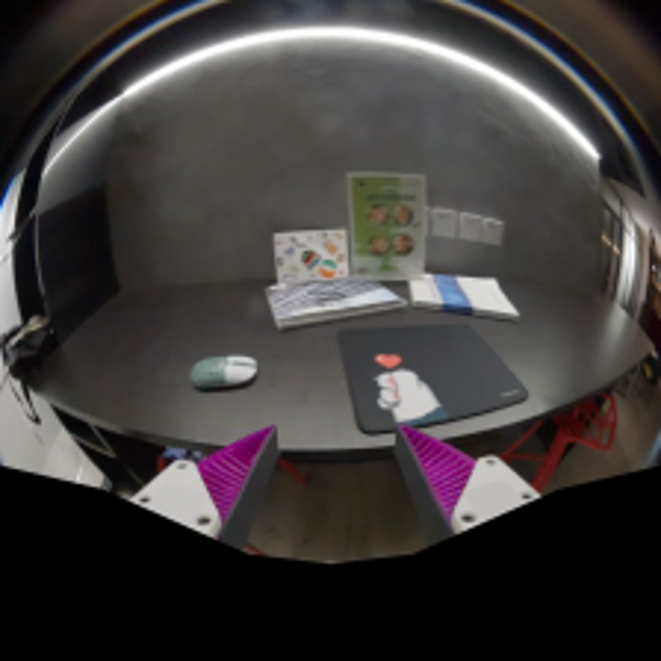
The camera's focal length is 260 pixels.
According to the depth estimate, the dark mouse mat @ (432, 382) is 0.36 m from the camera.
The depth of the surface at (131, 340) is 0.46 m.
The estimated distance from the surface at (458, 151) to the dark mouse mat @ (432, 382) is 0.73 m.
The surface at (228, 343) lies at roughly 0.46 m from the camera.
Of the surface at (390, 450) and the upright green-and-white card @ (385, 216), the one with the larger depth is the upright green-and-white card @ (385, 216).
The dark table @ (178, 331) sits 0.50 m from the camera.
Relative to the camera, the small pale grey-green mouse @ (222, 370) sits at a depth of 0.36 m.
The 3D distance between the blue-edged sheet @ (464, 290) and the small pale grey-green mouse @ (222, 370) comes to 0.62 m.
